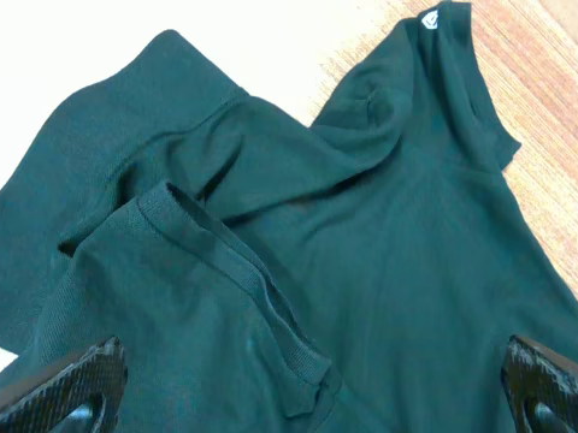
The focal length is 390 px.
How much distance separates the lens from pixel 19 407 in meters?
0.066

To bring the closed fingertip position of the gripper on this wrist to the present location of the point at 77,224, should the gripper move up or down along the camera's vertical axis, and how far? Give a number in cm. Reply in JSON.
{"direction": "up", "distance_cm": 3.0}

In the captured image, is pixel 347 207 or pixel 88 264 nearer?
pixel 88 264

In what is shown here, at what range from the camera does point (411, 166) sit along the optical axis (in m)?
0.285

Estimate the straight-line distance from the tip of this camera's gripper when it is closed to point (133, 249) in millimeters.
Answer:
123

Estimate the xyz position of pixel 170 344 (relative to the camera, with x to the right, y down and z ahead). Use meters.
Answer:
(-0.059, 0.064, 0.198)

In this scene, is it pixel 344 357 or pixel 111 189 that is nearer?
pixel 111 189

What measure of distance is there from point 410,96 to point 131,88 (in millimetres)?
171

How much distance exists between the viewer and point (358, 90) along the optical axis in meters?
0.265

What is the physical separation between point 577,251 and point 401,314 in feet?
0.588

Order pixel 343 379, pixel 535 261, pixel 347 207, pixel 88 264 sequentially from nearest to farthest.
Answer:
1. pixel 88 264
2. pixel 343 379
3. pixel 347 207
4. pixel 535 261

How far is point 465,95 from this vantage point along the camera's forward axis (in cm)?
28.6

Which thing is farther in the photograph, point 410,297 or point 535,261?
point 535,261

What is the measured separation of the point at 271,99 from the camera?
27.3 cm

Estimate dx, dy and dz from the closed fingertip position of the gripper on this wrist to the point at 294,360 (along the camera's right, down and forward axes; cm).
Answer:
(-0.3, 4.4, 11.5)

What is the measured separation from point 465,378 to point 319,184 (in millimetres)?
167

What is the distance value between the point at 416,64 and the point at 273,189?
0.157m

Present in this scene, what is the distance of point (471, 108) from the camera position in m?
0.285

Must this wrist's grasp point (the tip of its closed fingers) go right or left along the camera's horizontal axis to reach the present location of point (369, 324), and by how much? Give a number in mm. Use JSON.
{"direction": "right", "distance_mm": 46}

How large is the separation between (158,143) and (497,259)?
25.0 centimetres

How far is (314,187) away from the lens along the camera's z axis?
244 millimetres

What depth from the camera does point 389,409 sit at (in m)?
0.241

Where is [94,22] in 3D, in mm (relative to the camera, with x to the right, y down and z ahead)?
(-122, -123, 254)

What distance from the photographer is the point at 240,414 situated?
0.211 m

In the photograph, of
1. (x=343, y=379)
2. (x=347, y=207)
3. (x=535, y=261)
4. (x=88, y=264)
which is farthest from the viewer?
(x=535, y=261)

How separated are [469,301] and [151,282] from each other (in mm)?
214

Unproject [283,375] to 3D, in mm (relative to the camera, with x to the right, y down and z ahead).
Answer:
(-3, 87, 213)
